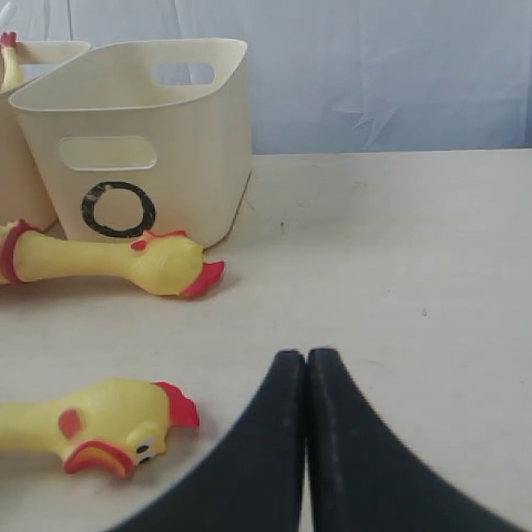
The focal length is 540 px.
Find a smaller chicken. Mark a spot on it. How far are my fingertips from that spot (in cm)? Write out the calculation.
Where the fingertips would meet: at (304, 388), depth ≈ 12.0 cm
Smaller chicken: at (112, 426), depth ≈ 30.5 cm
Forward = object depth − fingertip depth = 30.5 − 12.0 = 18.5 cm
Right of the fingertips ≈ -10.7 cm
Down from the fingertips ≈ 6.9 cm
Total distance = √(forward² + right² + down²) = √(18.5² + (-10.7)² + 6.9²) = 22.5 cm
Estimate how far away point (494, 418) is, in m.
0.331
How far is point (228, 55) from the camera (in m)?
0.617
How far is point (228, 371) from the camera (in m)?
0.377
